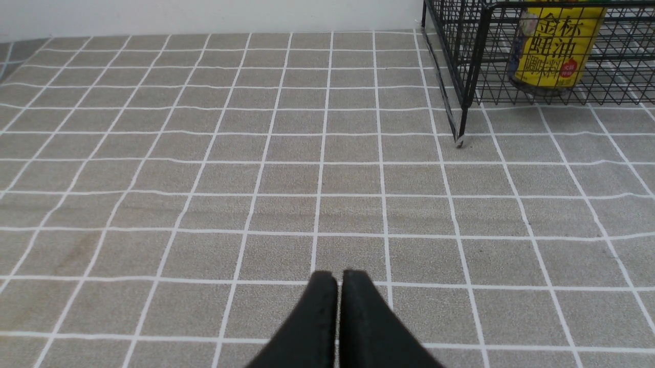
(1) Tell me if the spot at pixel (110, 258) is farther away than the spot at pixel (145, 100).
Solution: No.
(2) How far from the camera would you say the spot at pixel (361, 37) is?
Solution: 54 cm.
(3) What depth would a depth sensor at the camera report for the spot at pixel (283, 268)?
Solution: 30 cm.
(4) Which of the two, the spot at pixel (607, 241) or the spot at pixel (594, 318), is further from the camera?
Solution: The spot at pixel (607, 241).
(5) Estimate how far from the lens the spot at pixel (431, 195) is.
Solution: 34 cm.
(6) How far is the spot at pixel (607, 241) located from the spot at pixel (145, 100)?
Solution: 41 cm.
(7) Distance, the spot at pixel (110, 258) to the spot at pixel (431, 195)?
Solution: 23 cm.
